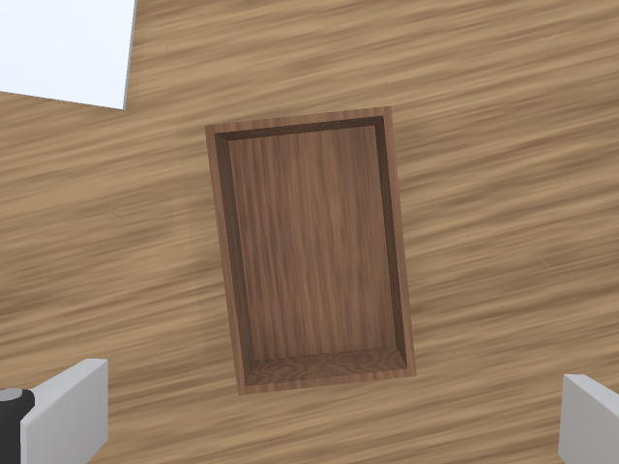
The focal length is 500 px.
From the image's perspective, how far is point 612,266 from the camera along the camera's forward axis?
1.292ft

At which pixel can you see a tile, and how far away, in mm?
(61, 49), 383 mm

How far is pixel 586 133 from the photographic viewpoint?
1.264ft

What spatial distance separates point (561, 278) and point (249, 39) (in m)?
0.31

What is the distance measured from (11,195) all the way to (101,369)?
34.2cm

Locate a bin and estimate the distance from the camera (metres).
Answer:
(312, 249), 0.394 metres

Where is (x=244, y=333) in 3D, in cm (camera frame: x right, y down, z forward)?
(-4.7, 7.4, 36.7)

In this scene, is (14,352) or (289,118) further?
(14,352)

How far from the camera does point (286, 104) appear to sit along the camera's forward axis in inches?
15.27

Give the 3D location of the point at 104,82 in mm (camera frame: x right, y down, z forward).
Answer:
(-154, -112, 384)

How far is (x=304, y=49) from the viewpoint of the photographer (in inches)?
15.12

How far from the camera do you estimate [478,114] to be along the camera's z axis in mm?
386

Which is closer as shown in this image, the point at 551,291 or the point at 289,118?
the point at 289,118

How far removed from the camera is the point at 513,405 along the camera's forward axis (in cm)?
40.5

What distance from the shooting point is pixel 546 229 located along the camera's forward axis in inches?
15.44

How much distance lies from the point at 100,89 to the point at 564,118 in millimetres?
356

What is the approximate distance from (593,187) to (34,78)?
437 millimetres

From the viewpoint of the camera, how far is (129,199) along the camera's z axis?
0.40m

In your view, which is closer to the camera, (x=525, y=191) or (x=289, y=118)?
(x=289, y=118)
